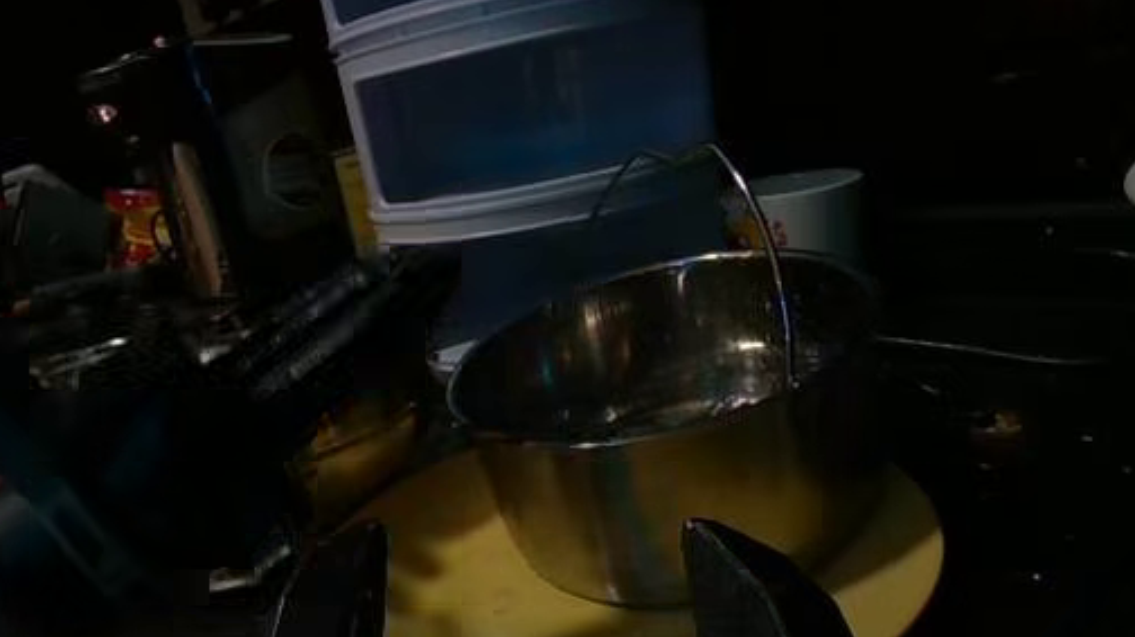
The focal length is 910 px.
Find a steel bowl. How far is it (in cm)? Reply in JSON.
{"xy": [633, 408], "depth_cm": 38.5}
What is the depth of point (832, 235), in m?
0.528
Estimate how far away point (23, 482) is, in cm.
20.2
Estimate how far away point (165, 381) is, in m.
0.222
